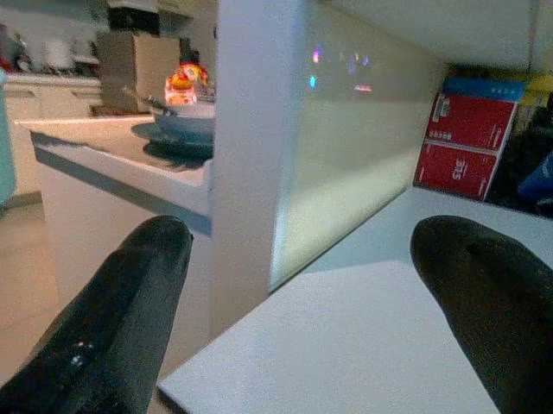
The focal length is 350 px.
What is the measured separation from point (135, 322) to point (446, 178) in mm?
798

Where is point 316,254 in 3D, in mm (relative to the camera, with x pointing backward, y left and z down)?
(-446, -51, 64)

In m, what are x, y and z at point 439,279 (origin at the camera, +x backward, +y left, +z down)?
(-0.091, -0.042, 0.020)

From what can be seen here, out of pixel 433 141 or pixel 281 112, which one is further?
pixel 433 141

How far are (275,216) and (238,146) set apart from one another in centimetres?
7.8

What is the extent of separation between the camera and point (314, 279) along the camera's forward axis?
0.352 metres

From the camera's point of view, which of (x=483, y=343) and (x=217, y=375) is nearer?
(x=483, y=343)

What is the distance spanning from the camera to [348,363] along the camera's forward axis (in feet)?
0.825

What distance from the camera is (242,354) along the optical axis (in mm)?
253

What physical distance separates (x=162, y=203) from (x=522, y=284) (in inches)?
17.66

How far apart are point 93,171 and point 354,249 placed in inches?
17.70

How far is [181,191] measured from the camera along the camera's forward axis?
42.8 cm

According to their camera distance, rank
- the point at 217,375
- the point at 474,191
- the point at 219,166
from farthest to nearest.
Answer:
the point at 474,191
the point at 219,166
the point at 217,375

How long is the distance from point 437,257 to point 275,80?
0.249 metres

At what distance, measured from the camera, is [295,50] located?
0.950ft

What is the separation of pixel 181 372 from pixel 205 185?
205 millimetres

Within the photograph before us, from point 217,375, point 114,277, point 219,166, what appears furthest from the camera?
point 219,166

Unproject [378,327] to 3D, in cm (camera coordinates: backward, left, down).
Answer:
(-29.2, -8.6, 10.3)

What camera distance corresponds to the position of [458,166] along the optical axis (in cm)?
73.8

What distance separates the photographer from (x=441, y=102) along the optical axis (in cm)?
73.0

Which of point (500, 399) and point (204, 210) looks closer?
point (500, 399)

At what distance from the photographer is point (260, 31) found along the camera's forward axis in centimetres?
30.1

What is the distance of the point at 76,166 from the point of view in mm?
625
